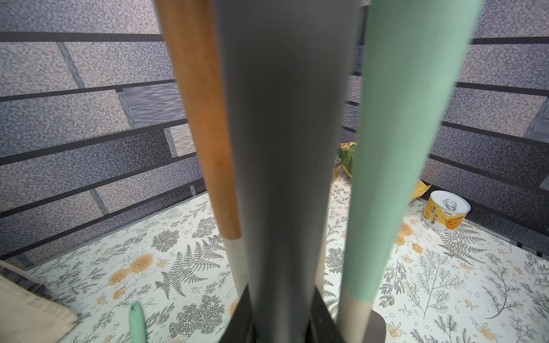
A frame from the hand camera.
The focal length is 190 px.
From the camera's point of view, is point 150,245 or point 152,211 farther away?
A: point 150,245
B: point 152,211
B: point 152,211
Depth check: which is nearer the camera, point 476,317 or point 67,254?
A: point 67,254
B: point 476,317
B: point 476,317
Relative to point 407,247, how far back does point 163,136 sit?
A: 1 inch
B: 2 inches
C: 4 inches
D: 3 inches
D: 3 inches
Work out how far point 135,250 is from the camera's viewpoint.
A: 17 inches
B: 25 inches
A: 17 inches
